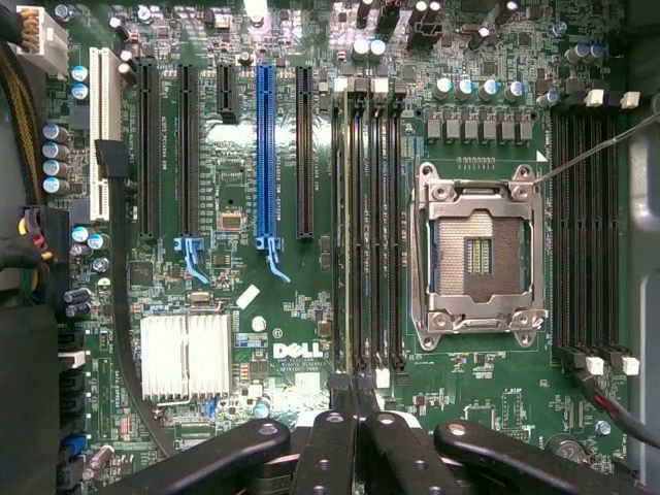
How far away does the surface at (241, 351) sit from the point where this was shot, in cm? 21.7 cm.
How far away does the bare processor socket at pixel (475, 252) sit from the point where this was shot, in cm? 22.3 cm.
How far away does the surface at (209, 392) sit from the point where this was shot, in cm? 20.7 cm.
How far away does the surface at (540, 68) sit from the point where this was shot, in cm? 22.8 cm.
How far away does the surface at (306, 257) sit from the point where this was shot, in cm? 21.9 cm.
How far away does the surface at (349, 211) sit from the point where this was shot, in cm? 21.9 cm.
